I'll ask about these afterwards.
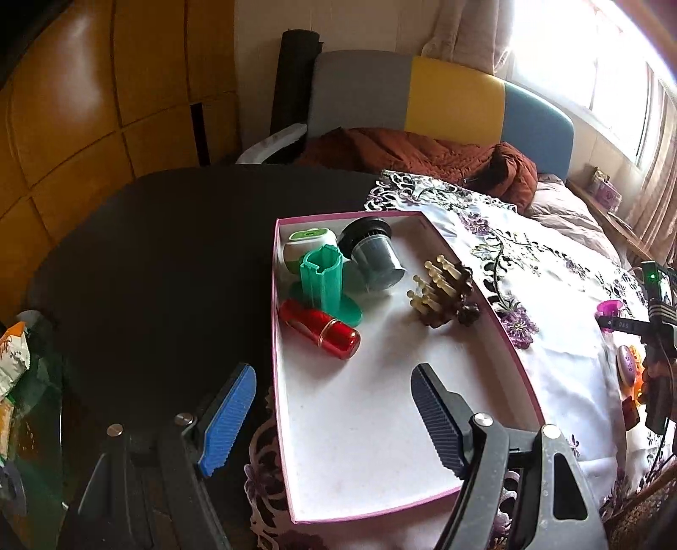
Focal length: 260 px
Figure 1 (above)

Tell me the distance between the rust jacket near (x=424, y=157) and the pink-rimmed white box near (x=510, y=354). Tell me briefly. Close to 0.693 m.
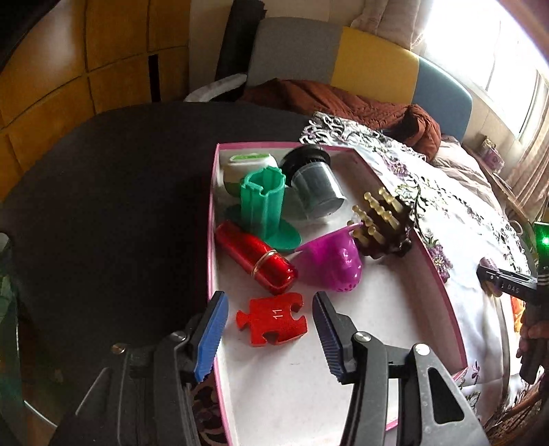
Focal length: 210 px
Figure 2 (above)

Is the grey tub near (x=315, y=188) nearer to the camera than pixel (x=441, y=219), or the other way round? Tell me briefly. Looks like the grey tub near (x=315, y=188).
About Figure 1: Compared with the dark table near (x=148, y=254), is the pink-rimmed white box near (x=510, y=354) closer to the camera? yep
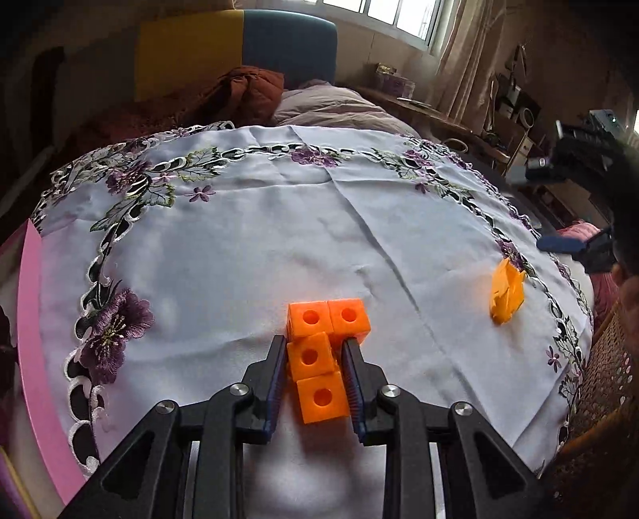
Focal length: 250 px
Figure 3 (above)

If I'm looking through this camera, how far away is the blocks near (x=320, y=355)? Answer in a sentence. I'd estimate 0.107 m.
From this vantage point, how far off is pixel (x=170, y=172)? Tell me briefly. Close to 0.218 m.
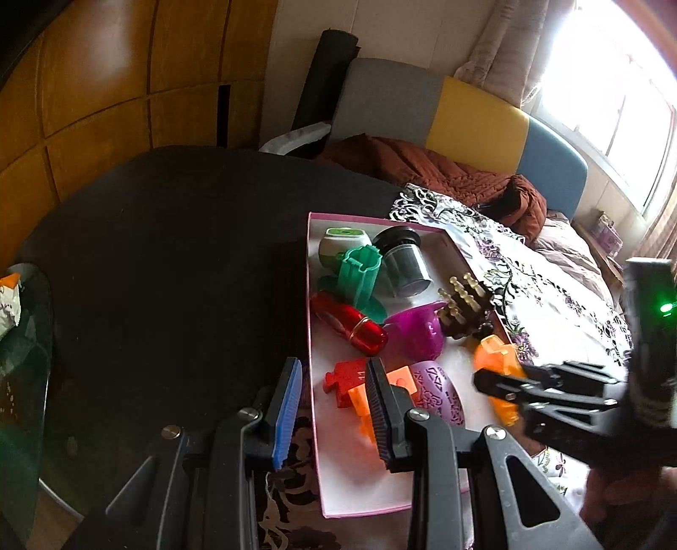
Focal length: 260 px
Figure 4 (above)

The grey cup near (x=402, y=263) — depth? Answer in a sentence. That's 0.244 m.
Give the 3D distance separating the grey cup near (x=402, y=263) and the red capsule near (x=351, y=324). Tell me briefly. Somewhere around 0.085 m.
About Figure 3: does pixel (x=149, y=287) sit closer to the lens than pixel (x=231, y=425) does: nope
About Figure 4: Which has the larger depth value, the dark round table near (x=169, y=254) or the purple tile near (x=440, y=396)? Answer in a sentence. It would be the dark round table.
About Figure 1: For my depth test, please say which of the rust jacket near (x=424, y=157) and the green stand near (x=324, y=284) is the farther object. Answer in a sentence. That's the rust jacket.
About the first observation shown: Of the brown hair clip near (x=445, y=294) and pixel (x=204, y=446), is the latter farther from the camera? nope
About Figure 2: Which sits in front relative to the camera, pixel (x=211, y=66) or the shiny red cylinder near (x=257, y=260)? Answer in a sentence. That would be the shiny red cylinder near (x=257, y=260).
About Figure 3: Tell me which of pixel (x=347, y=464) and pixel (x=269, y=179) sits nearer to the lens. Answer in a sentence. It's pixel (x=347, y=464).
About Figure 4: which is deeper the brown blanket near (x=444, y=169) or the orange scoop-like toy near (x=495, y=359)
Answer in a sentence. It would be the brown blanket.
